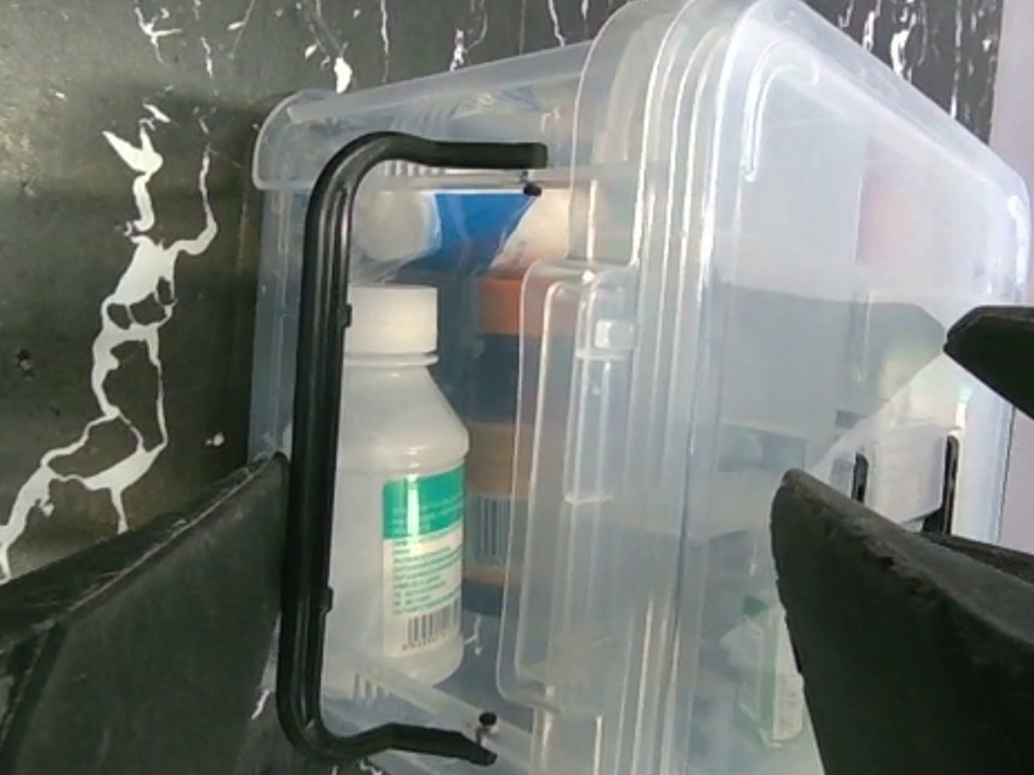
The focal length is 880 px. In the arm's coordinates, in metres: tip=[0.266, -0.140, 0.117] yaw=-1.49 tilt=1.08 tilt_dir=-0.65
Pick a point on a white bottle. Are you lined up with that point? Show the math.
White bottle: pixel (400, 520)
Where the gripper would land if it went straight down: (528, 482)
Error right in the image ≈ 0.022 m (measured in the arm's xy plane; from this camera angle, the point appears left of the landing spot)
Error up in the image ≈ -0.025 m
Image right, in the arm's axes = (cos(yaw), sin(yaw)) = (cos(-1.49), sin(-1.49)) = (0.081, -0.997)
Image up, in the arm's axes = (-sin(yaw), cos(yaw)) = (0.997, 0.081)
Move = error right * image right + error up * image up = 0.022 * (0.081, -0.997) + (-0.025) * (0.997, 0.081) = (-0.023, -0.024) m
New position = tip + move = (0.266, -0.140) + (-0.023, -0.024) = (0.243, -0.164) m
Distance to move = sqrt((-0.023)^2 + (-0.024)^2) = 0.033 m
Lined up (within 0.02 m)? 0.033 >= 0.02, so no
